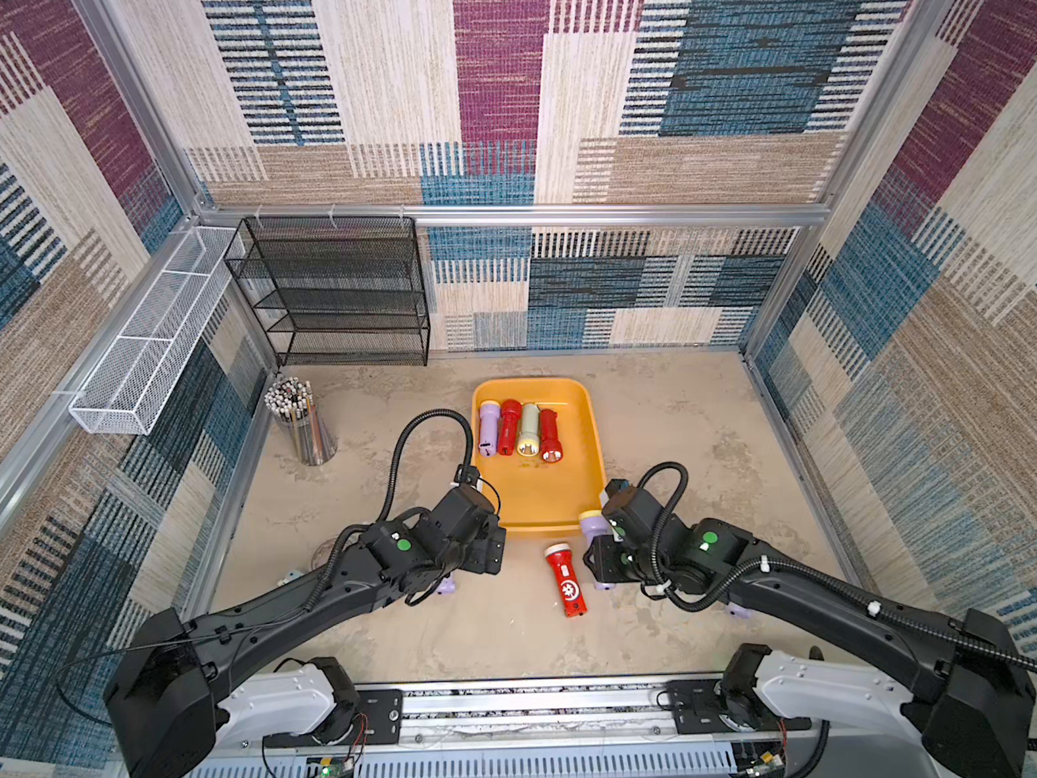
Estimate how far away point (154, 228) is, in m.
0.855
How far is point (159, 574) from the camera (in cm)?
84.3
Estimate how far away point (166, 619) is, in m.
0.434
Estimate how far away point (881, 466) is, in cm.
85.4
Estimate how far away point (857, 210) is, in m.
0.895
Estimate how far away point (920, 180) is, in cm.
75.8
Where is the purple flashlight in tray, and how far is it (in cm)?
(490, 443), 101.3 cm
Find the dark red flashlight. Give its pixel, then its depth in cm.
(511, 410), 107.1 cm
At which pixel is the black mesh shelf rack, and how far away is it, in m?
(328, 291), 1.114 m
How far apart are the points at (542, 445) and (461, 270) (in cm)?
41.7
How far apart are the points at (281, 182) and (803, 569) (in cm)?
99.5
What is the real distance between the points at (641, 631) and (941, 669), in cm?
45.6
